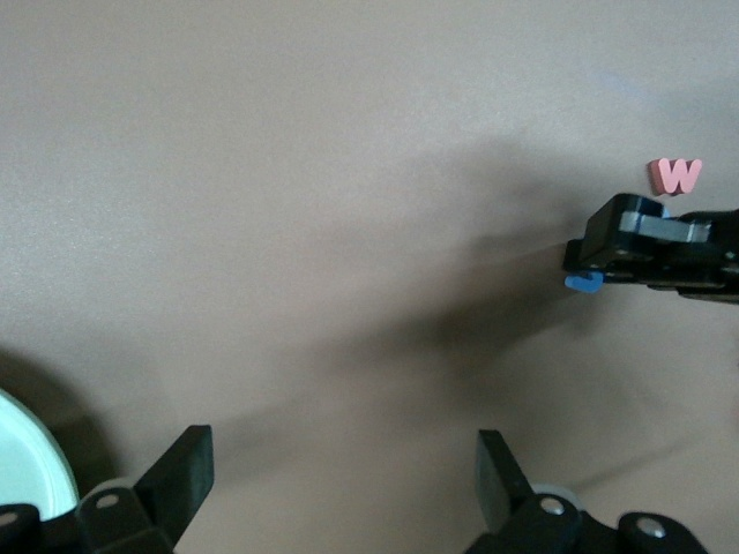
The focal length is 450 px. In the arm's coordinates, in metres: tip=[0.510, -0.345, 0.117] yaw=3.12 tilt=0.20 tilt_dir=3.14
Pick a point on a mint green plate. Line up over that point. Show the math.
Mint green plate: pixel (37, 478)
Spot straight below the gripper: (318, 363)
Offset right in the picture ≈ -0.161 m
Offset up in the picture ≈ -0.052 m
Picture right, in the arm's axes = (cos(yaw), sin(yaw)) = (cos(3.12), sin(3.12)) = (-1.000, 0.022)
Picture up, in the arm's axes = (-sin(yaw), cos(yaw)) = (-0.022, -1.000)
Move = offset right × picture right + offset up × picture up = -0.161 × (-1.000, 0.022) + (-0.052) × (-0.022, -1.000) = (0.162, 0.048) m
New position = tip + move = (0.510, -0.345) + (0.162, 0.048) = (0.672, -0.297) m
Length of the move = √(0.162² + 0.048²) = 0.169 m
Lined up before moving (within 0.02 m)? 0.169 ≥ 0.02, so no
